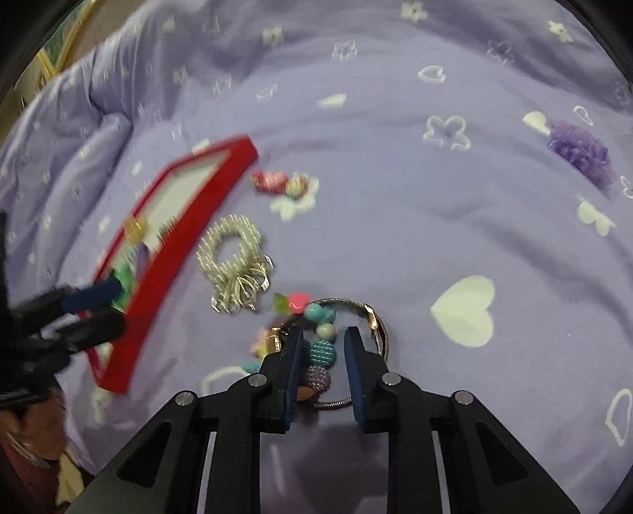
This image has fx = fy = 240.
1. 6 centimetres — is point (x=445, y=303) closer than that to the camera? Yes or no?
no
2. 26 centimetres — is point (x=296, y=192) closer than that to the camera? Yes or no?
yes
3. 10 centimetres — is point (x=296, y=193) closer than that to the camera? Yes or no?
no
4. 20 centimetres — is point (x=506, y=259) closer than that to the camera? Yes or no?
yes
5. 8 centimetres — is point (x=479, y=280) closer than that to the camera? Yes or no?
no
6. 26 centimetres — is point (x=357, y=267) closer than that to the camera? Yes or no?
yes
